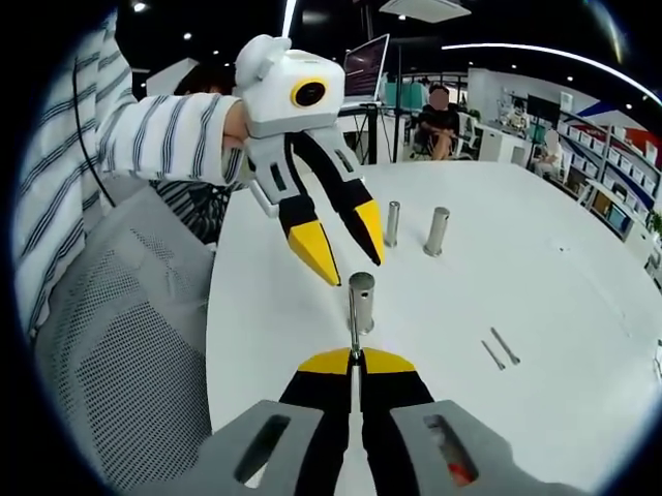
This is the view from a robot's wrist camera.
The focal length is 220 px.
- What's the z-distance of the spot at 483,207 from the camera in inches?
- Approximately 15.2 inches.
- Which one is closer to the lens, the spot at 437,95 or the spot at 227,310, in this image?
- The spot at 227,310.
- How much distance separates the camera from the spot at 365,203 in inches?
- Approximately 6.5 inches.
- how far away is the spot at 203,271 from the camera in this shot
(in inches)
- Approximately 10.5 inches.
